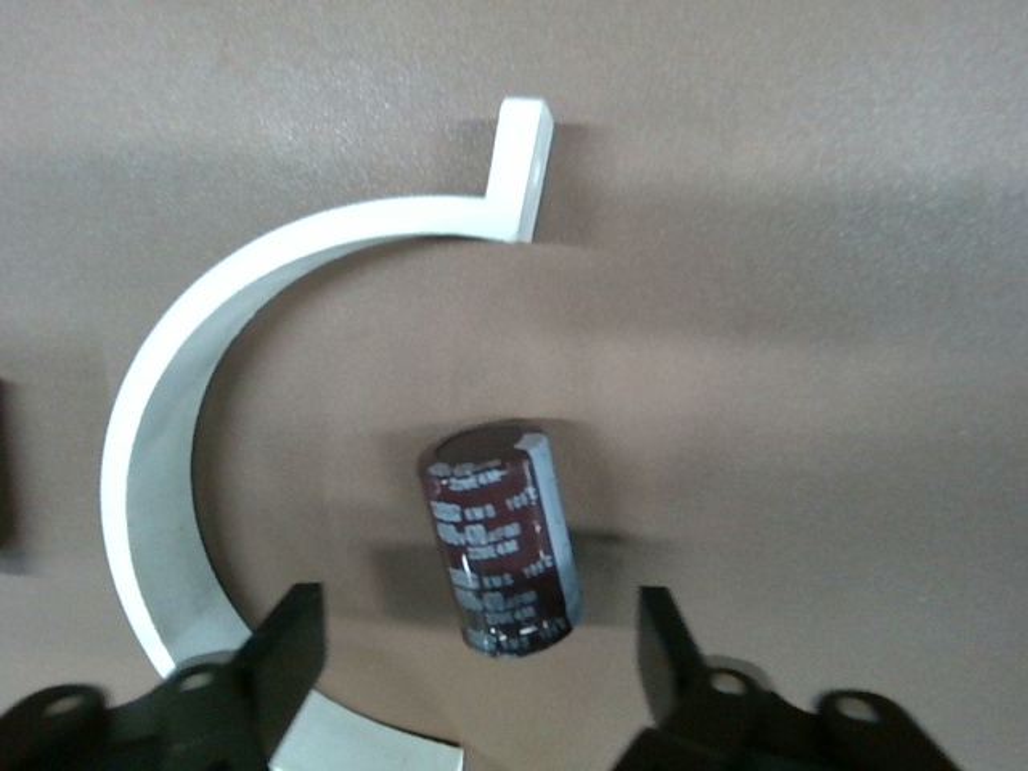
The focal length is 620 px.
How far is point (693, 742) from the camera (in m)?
0.09
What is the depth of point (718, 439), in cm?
14.7
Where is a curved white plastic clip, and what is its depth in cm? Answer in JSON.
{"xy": [179, 436], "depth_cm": 15.4}
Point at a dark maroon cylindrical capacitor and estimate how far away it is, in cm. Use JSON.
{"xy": [501, 538], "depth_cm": 13.3}
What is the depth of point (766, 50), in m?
0.12
